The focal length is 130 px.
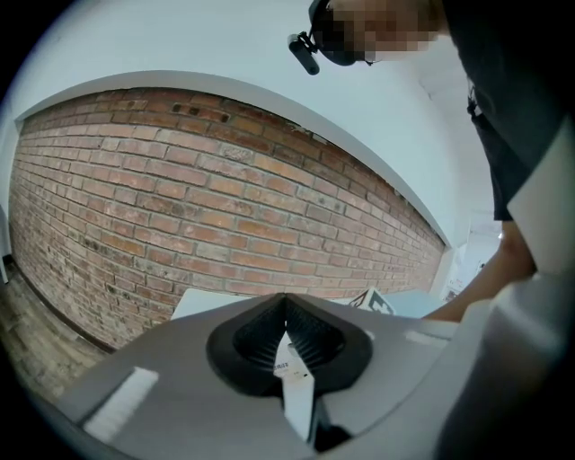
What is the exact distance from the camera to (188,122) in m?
0.327

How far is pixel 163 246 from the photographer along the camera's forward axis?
37.1 cm

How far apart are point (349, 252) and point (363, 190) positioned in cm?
30.8

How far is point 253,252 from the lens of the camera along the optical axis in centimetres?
47.8

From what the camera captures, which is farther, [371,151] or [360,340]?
[371,151]

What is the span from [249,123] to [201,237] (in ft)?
1.404

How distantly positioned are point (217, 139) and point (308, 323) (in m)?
0.528

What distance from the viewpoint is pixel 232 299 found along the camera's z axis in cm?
44.9

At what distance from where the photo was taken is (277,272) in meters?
0.521

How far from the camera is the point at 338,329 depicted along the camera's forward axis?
56 mm

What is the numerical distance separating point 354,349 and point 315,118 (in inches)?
19.98

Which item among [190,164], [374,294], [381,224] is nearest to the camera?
[374,294]

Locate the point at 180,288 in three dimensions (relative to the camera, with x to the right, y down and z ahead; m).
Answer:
(-0.396, 0.219, 0.409)

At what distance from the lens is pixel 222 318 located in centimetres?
6.0

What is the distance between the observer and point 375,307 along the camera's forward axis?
157 mm

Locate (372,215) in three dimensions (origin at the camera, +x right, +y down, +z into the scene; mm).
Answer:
(453, -80, 641)

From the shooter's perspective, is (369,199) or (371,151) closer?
(371,151)

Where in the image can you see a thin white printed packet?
(290,372)
